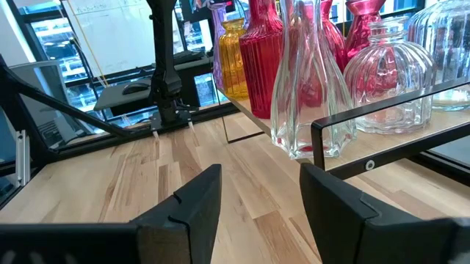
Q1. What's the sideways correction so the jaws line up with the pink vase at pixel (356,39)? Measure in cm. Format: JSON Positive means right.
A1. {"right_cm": 11.7}

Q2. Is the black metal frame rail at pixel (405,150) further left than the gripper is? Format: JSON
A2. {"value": false}

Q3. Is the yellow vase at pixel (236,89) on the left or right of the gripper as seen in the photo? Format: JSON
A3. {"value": "left"}

